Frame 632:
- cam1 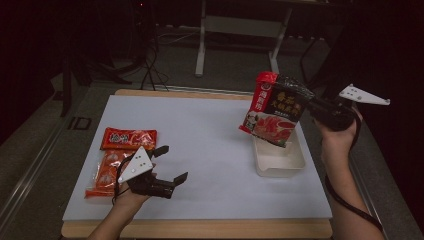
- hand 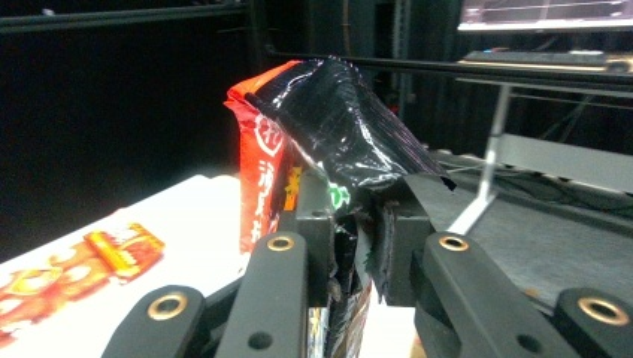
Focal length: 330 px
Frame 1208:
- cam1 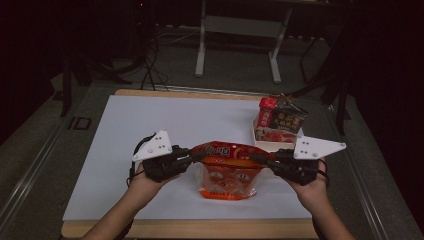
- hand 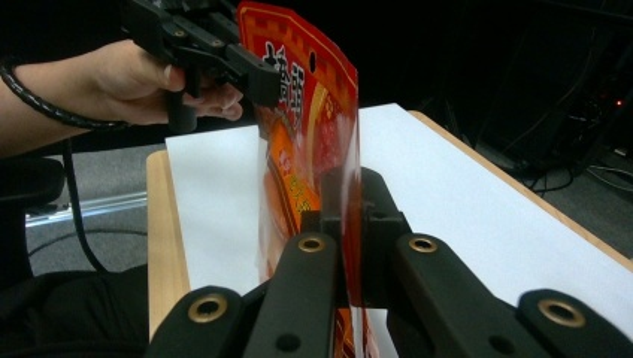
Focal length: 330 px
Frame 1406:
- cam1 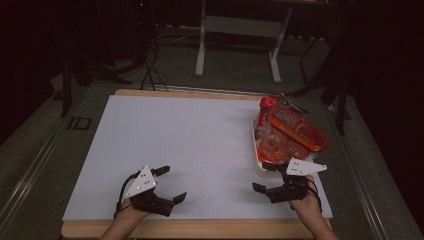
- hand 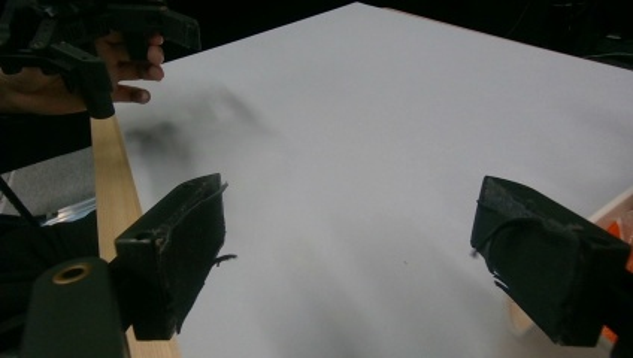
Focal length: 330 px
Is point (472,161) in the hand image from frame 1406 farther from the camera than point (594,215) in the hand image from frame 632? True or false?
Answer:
False.
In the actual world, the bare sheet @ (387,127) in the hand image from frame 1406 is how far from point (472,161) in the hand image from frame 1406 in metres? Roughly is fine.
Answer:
0.1 m.
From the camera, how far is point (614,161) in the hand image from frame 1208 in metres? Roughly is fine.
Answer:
1.8 m.
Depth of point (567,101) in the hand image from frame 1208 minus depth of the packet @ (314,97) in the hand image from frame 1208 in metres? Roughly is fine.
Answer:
1.2 m.
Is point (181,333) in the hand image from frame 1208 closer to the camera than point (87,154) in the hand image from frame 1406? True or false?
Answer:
True.
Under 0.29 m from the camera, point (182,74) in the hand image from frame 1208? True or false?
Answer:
True.
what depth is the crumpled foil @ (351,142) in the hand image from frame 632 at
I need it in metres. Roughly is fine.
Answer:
0.1 m.
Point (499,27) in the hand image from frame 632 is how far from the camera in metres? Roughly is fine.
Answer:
1.3 m.
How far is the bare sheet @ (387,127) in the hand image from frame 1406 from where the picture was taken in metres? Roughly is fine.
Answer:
0.3 m.
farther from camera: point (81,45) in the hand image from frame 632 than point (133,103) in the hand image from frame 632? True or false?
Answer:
False.
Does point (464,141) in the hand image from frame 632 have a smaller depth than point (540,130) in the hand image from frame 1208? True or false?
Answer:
False.
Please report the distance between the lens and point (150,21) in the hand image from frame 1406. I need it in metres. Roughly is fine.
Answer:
0.3 m.
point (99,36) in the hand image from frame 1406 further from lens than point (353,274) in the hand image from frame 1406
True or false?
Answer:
True.
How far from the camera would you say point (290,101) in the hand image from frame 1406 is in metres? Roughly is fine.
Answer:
0.4 m.
